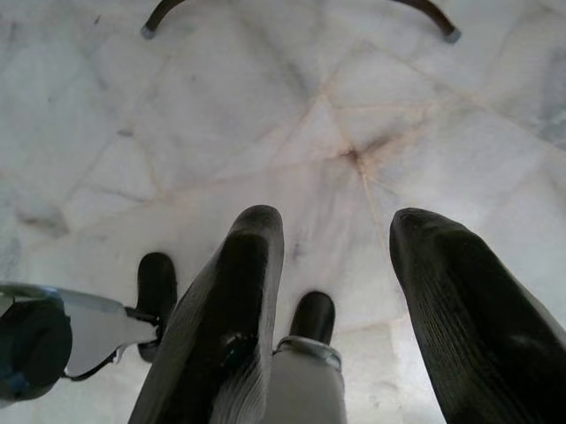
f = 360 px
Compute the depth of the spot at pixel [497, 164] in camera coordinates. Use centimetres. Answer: 65.9 cm
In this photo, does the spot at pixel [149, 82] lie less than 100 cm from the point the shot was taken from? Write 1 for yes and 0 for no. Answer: 1
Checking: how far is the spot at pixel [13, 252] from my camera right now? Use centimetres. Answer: 71.4 cm
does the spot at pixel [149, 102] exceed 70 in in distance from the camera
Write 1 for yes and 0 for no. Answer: 0
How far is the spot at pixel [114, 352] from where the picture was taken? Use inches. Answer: 17.7 in
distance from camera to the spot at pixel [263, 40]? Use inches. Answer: 29.0 in
